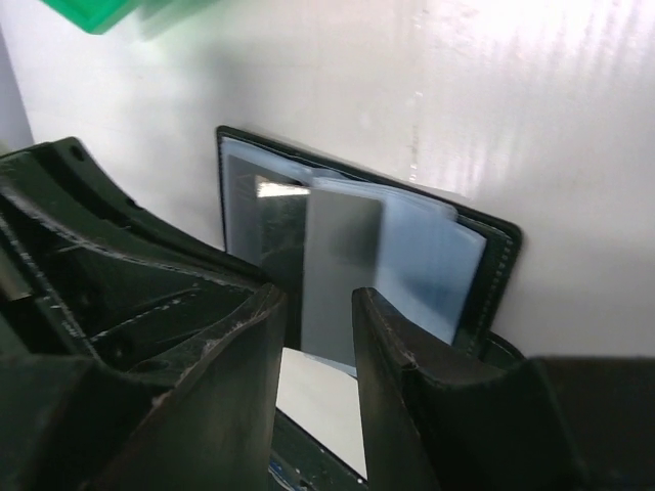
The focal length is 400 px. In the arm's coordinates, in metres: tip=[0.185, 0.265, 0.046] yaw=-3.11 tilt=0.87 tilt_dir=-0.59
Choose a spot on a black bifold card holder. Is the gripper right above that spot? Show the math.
Black bifold card holder: pixel (331, 227)
Where the gripper would land: (364, 268)
Gap right in the image: about -0.018 m
Gap up in the image: about 0.014 m
Image right, in the arm's axes = (cos(yaw), sin(yaw)) = (cos(-3.11), sin(-3.11)) = (-1.000, -0.032)
Image up, in the arm's axes = (-sin(yaw), cos(yaw)) = (0.032, -1.000)
Move = gap right * image right + gap up * image up = -0.018 * (-1.000, -0.032) + 0.014 * (0.032, -1.000) = (0.018, -0.013) m
New position = tip + move = (0.185, 0.265) + (0.018, -0.013) = (0.203, 0.252) m
Distance to move = sqrt(0.018^2 + (-0.013)^2) = 0.022 m
Lined up (within 0.02 m)? 0.022 >= 0.02, so no
